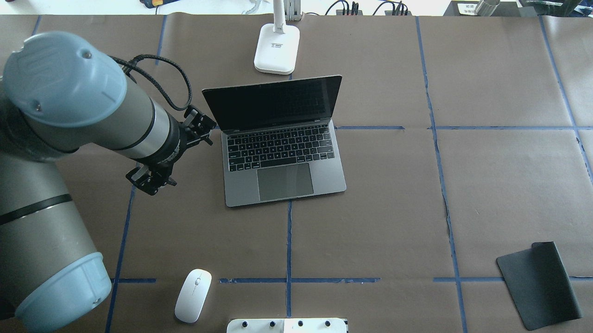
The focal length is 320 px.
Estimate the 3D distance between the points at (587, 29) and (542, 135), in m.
0.446
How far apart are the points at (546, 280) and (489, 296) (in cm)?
14.5
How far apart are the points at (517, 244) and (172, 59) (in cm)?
105.7
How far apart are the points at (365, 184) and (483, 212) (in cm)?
30.3
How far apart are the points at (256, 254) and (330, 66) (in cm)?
58.3
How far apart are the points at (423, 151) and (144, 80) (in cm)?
81.8
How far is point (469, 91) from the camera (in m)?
0.942
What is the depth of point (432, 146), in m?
0.882
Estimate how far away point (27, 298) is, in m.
0.275
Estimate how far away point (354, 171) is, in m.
0.855
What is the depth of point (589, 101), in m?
0.935
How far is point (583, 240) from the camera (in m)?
0.794
